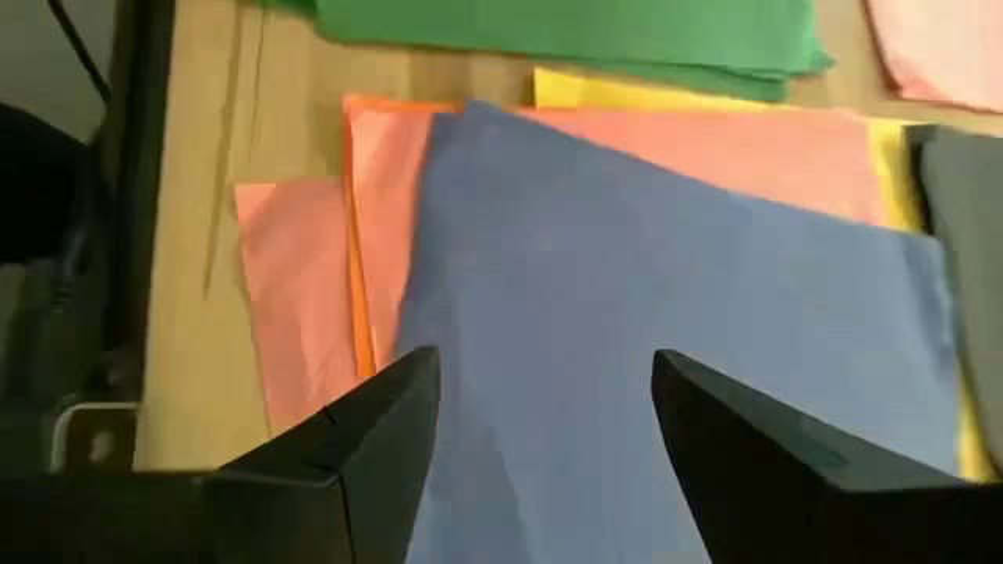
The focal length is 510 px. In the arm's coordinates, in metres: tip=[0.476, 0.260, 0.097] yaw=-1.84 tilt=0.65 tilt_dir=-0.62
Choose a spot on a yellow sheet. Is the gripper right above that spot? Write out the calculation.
Yellow sheet: pixel (566, 91)
Where the gripper would land: (465, 388)
Offset right in the image ≈ 0.047 m
Offset up in the image ≈ 0.145 m
Image right, in the arm's axes = (cos(yaw), sin(yaw)) = (cos(-1.84), sin(-1.84)) = (-0.266, -0.964)
Image up, in the arm's axes = (-sin(yaw), cos(yaw)) = (0.964, -0.266)
Move = offset right * image right + offset up * image up = 0.047 * (-0.266, -0.964) + 0.145 * (0.964, -0.266) = (0.127, -0.084) m
New position = tip + move = (0.476, 0.260) + (0.127, -0.084) = (0.603, 0.176) m
Length of the move = sqrt(0.127^2 + (-0.084)^2) = 0.152 m
Lined up (within 0.02 m)? 0.152 >= 0.02, so no
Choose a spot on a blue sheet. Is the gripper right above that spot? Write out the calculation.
Blue sheet: pixel (597, 260)
Where the gripper would land: (465, 388)
Offset right in the image ≈ 0.061 m
Offset up in the image ≈ 0.058 m
Image right, in the arm's axes = (cos(yaw), sin(yaw)) = (cos(-1.84), sin(-1.84)) = (-0.266, -0.964)
Image up, in the arm's axes = (-sin(yaw), cos(yaw)) = (0.964, -0.266)
Move = offset right * image right + offset up * image up = 0.061 * (-0.266, -0.964) + 0.058 * (0.964, -0.266) = (0.040, -0.074) m
New position = tip + move = (0.476, 0.260) + (0.040, -0.074) = (0.516, 0.186) m
Length of the move = sqrt(0.040^2 + (-0.074)^2) = 0.084 m
Lined up (within 0.02 m)? 0.084 >= 0.02, so no
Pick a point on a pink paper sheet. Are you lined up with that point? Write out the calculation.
Pink paper sheet: pixel (937, 33)
Where the gripper would land: (465, 388)
Offset right in the image ≈ 0.330 m
Offset up in the image ≈ 0.248 m
Image right, in the arm's axes = (cos(yaw), sin(yaw)) = (cos(-1.84), sin(-1.84)) = (-0.266, -0.964)
Image up, in the arm's axes = (-sin(yaw), cos(yaw)) = (0.964, -0.266)
Move = offset right * image right + offset up * image up = 0.330 * (-0.266, -0.964) + 0.248 * (0.964, -0.266) = (0.151, -0.384) m
New position = tip + move = (0.476, 0.260) + (0.151, -0.384) = (0.627, -0.124) m
Length of the move = sqrt(0.151^2 + (-0.384)^2) = 0.413 m
Lined up (within 0.02 m)? 0.413 >= 0.02, so no
